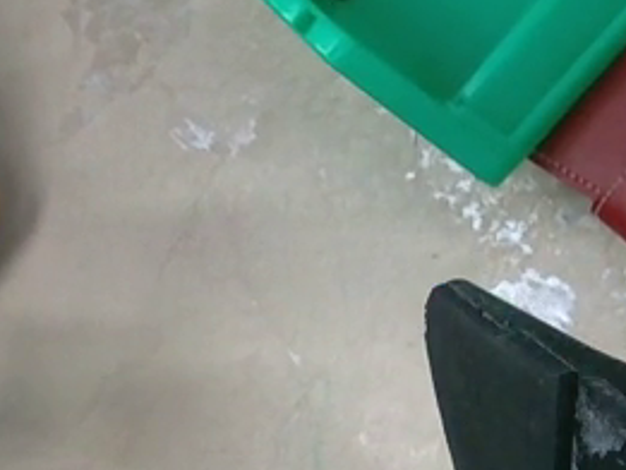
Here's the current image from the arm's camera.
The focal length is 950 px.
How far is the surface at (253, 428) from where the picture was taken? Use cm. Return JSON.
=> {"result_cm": 35.8}
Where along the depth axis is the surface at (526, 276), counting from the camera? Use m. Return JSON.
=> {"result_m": 0.317}
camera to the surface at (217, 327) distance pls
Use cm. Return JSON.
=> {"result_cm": 37.6}
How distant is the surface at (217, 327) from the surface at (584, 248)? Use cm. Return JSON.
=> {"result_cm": 14.2}
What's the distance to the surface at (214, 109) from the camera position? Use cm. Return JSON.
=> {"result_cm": 39.8}
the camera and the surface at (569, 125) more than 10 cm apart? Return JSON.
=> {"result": true}
